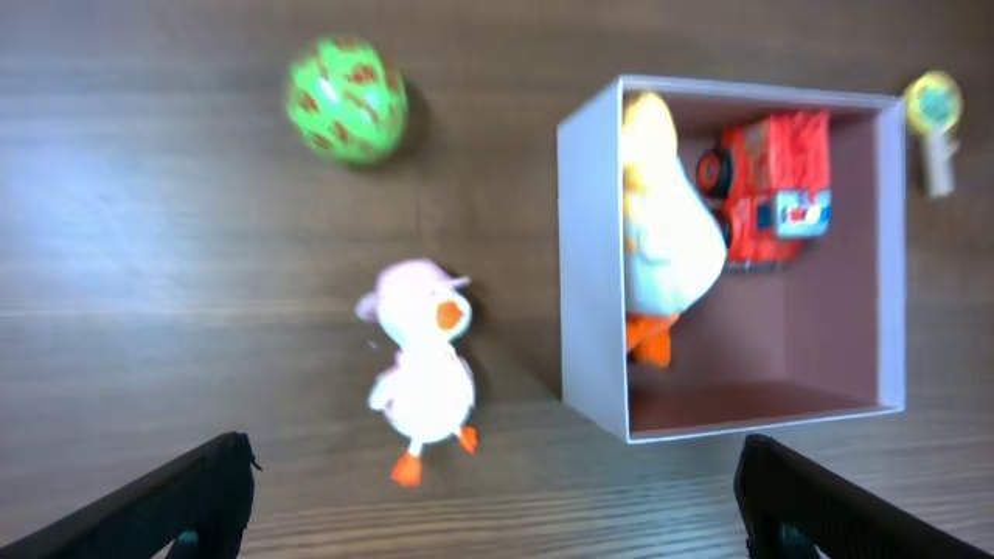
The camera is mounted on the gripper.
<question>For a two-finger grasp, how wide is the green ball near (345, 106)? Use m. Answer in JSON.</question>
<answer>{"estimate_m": 0.063}</answer>
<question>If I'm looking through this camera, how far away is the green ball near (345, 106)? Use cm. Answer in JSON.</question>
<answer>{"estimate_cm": 25.6}</answer>
